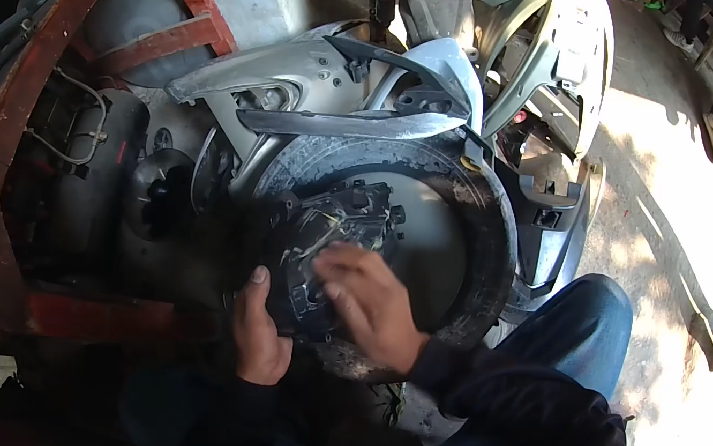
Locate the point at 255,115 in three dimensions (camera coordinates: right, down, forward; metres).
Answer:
(-0.191, -0.210, 0.594)

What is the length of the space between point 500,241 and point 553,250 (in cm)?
21.9

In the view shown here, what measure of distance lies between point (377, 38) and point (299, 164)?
0.59m

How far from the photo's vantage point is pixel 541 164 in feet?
2.71

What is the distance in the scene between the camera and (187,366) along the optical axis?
0.54 metres

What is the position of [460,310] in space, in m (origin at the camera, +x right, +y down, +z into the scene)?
(0.199, 0.162, 0.587)

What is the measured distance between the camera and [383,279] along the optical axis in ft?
1.03

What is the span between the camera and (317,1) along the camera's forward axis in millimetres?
1022

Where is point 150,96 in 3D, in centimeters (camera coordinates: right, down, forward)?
(-71.2, -45.4, 93.6)

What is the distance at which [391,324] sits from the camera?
307 mm

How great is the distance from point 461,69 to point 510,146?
0.983 ft

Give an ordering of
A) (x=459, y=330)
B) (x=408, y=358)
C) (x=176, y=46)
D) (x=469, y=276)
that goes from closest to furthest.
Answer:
(x=408, y=358)
(x=459, y=330)
(x=469, y=276)
(x=176, y=46)

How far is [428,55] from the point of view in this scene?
0.64 m

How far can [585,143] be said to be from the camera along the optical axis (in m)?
0.71

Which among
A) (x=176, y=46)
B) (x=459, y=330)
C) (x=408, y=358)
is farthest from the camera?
(x=176, y=46)

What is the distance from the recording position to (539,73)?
573 millimetres

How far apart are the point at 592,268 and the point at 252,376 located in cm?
87.4

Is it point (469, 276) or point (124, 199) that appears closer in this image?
point (469, 276)

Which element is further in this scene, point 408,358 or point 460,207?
point 460,207

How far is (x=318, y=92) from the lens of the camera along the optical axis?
698 mm

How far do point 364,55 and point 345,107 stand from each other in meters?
0.14

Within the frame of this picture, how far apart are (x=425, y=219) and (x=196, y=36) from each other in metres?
0.74
